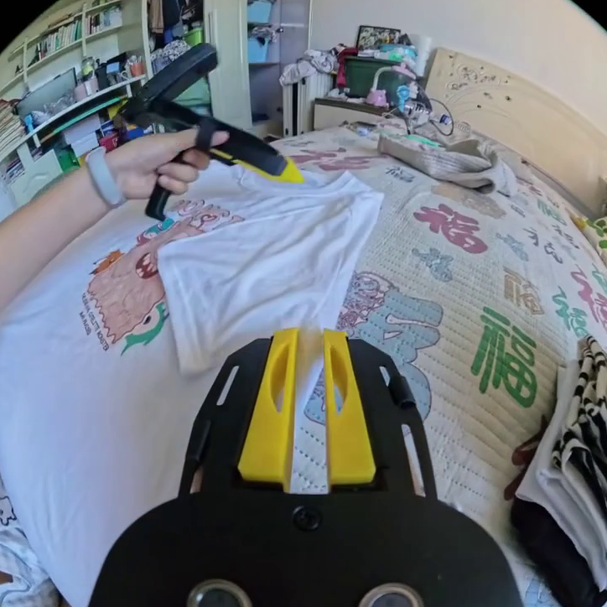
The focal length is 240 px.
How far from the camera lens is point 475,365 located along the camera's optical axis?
0.568 ft

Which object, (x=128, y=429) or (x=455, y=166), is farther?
(x=455, y=166)

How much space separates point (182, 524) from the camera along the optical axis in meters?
0.035

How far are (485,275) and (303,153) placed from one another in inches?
19.18

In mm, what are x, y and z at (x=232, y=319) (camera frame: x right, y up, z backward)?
(-63, -13, -203)

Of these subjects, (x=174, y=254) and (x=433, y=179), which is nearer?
(x=174, y=254)

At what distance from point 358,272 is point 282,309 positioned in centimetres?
9.1

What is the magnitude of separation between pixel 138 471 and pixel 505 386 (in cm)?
31.9

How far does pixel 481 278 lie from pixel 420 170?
1.178ft

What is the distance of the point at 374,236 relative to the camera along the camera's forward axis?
0.288 meters

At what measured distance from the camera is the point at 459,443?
0.438 ft

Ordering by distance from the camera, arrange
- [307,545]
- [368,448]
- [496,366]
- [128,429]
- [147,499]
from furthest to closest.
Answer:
[496,366], [128,429], [147,499], [368,448], [307,545]

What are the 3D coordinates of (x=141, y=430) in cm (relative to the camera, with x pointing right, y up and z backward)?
(-12.9, -9.4, -14.2)

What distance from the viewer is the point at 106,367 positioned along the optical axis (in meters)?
0.172

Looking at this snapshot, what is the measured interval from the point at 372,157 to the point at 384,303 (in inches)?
18.49

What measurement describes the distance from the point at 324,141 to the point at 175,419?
0.756 m

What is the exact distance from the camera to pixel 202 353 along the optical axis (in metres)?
0.184

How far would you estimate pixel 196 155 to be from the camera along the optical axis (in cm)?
20.0

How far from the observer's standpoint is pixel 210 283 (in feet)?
0.758

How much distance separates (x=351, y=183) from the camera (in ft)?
1.277

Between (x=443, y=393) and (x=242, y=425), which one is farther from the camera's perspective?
(x=443, y=393)

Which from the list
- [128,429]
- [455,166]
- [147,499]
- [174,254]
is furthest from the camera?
[455,166]

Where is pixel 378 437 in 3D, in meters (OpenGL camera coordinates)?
(0.023, -0.040, -0.062)
